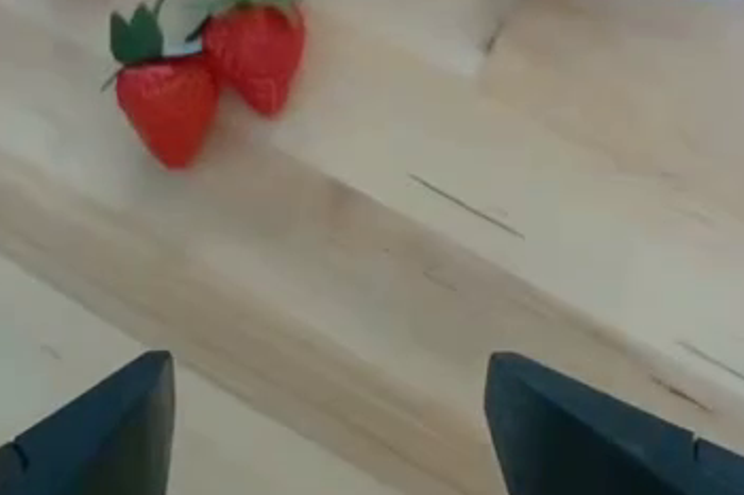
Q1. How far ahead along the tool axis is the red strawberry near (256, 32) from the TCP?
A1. 122 mm.

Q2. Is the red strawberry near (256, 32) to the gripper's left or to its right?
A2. Left.

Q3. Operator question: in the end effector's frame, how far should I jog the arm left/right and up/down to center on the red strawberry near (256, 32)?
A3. Left: 19 mm; up: 49 mm.

